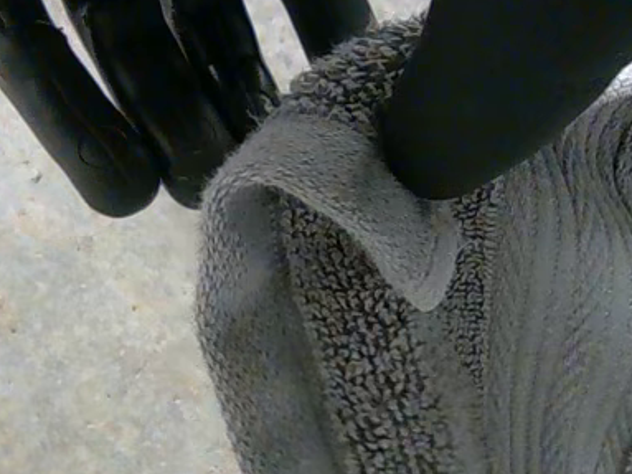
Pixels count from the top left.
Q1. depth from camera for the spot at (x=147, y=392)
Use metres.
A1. 0.69

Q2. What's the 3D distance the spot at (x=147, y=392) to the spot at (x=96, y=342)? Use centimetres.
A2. 8

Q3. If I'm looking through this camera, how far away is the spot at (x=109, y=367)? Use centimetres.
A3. 67

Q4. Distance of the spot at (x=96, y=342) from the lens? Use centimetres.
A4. 67

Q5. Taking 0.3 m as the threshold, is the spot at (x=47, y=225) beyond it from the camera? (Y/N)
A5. Y.

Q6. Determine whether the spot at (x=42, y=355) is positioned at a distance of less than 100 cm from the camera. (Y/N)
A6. Y.

